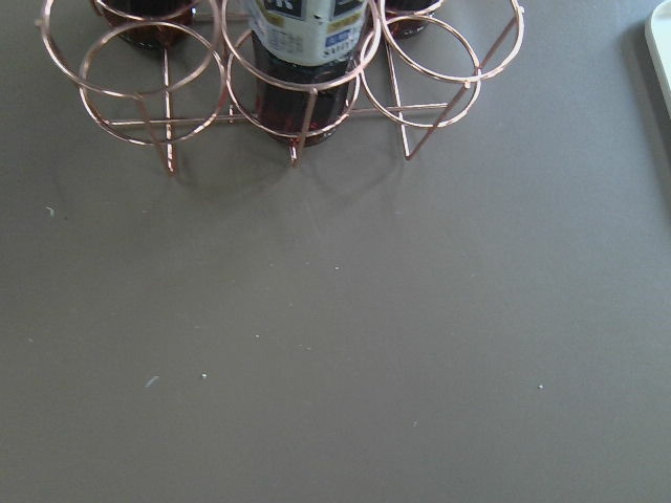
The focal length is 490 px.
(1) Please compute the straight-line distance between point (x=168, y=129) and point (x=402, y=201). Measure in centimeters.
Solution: 18.2 cm.
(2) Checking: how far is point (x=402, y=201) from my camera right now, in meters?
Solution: 0.379 m.
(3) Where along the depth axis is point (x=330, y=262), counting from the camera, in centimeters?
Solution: 36.0 cm.
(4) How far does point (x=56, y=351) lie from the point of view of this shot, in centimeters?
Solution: 31.7 cm.
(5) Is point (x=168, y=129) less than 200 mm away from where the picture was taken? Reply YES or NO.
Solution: NO.
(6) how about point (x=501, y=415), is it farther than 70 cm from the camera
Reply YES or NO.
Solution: NO.
